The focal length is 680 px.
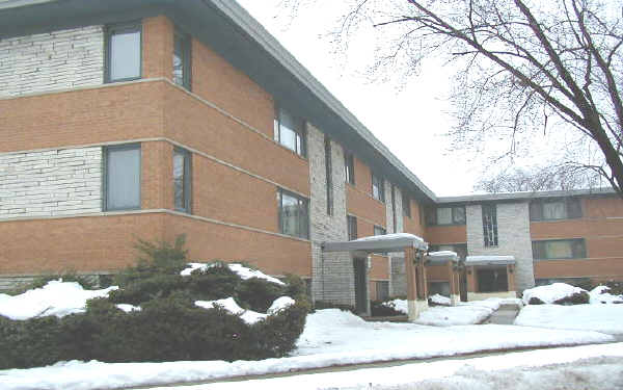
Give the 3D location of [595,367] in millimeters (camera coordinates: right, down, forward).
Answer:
(3893, 2363, 9289)

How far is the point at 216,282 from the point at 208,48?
6.97 m

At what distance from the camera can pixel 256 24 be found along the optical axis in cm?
1662

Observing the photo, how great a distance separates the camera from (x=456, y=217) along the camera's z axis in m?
48.4

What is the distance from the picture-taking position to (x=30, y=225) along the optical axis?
14.7 metres

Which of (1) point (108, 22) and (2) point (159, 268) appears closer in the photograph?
(2) point (159, 268)

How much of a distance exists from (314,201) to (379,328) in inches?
248

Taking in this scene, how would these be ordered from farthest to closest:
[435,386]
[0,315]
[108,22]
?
1. [108,22]
2. [0,315]
3. [435,386]

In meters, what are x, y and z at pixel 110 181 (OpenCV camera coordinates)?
(-4.31, -0.29, 14.54)

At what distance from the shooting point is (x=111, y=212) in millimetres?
14156

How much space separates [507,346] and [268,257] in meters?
7.70

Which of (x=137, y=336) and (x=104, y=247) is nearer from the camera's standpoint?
(x=137, y=336)

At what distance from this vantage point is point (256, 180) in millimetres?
19047

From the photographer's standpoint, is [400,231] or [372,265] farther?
[400,231]

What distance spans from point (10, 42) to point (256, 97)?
6647 mm

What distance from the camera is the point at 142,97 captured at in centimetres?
1450

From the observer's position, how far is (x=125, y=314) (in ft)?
35.3

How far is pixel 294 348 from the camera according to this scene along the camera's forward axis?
40.2 feet

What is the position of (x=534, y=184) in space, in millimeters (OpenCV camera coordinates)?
(7242, -338, 22031)

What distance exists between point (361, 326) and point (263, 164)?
5.53 m

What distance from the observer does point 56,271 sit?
14188 millimetres

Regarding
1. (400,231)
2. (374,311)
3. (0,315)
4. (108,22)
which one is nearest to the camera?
(0,315)

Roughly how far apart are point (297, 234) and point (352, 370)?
41.2 ft
